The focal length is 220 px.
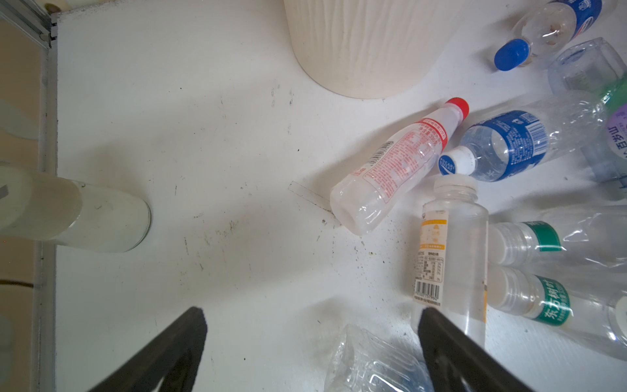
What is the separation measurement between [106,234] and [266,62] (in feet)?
0.906

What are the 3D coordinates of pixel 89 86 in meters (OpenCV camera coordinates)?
(-0.321, -0.148, 0.314)

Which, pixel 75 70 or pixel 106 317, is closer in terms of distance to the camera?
pixel 106 317

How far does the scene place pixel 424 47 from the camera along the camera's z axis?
0.231 m

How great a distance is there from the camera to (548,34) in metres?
0.267

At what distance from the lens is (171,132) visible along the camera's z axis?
0.292 meters

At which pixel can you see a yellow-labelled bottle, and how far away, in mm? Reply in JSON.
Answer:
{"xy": [451, 258], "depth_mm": 196}

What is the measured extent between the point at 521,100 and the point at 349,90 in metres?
0.232

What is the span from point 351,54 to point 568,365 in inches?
14.50

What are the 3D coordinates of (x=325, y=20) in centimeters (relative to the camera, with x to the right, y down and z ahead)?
(1.2, -16.1, 21.4)

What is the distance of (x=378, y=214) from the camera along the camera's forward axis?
20.5cm

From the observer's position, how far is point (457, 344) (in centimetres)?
7.1

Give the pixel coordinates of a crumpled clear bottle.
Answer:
[373,367]

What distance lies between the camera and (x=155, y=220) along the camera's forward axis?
0.862 ft

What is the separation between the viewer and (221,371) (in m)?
0.222

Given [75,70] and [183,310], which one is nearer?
[183,310]

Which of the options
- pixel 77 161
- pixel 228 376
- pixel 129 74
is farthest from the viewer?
pixel 129 74

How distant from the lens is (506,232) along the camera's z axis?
21.6 centimetres

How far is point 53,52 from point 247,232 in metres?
0.408
